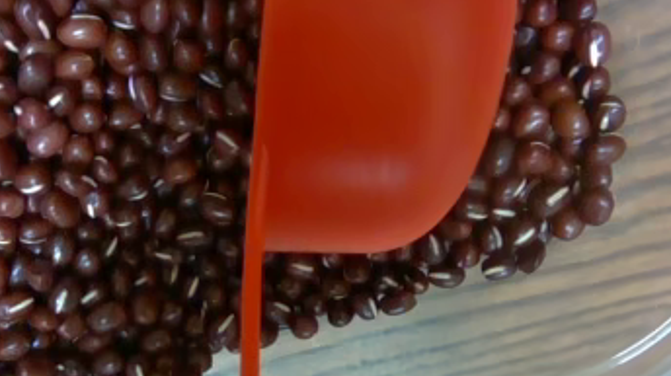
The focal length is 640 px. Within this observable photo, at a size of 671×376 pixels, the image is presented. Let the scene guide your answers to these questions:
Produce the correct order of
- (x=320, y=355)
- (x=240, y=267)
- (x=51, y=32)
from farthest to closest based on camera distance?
(x=320, y=355) > (x=240, y=267) > (x=51, y=32)

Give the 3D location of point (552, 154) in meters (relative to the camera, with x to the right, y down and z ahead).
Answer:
(0.041, -0.006, 0.126)

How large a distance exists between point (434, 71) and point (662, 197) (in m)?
0.098

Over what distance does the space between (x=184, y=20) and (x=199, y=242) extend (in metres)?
0.044

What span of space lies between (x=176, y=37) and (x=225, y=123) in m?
0.018

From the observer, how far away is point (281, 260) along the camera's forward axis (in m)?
0.128

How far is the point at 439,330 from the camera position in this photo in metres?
0.177

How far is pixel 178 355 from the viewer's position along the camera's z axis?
0.128 meters

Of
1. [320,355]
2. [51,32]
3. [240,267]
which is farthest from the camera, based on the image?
[320,355]

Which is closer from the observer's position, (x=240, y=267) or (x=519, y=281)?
(x=240, y=267)

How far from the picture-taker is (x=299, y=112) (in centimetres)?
10.2

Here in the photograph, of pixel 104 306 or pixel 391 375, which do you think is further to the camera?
pixel 391 375

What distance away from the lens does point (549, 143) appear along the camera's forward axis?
126mm

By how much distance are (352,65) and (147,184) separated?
0.157 feet

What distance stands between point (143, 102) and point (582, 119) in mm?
81

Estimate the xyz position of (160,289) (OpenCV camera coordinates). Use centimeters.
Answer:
(-3.7, 2.1, 12.9)

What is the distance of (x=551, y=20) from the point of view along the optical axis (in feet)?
0.393

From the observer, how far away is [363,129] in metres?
0.104

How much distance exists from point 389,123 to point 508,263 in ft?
0.146

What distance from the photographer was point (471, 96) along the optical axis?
108 mm

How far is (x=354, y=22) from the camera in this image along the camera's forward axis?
0.103m

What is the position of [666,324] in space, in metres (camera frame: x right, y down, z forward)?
(0.094, 0.039, 0.186)

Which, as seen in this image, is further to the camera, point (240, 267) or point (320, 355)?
point (320, 355)
